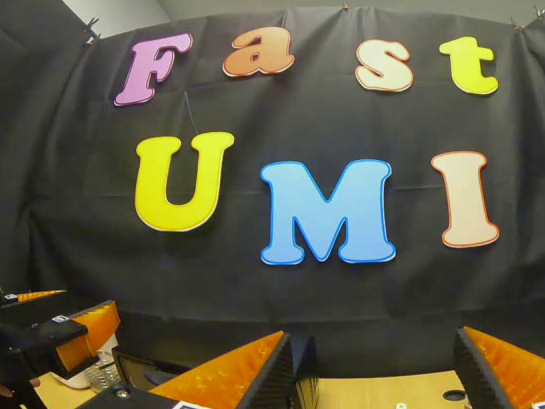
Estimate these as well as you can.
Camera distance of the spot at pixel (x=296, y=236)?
about 80.9 cm
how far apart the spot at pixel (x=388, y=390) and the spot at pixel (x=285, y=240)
about 48.1 cm
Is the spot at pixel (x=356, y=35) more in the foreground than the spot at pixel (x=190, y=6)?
yes
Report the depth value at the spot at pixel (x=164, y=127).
about 96.8 cm
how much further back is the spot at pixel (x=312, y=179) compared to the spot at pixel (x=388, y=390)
about 25.1 cm
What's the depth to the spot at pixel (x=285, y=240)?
about 80.7 cm
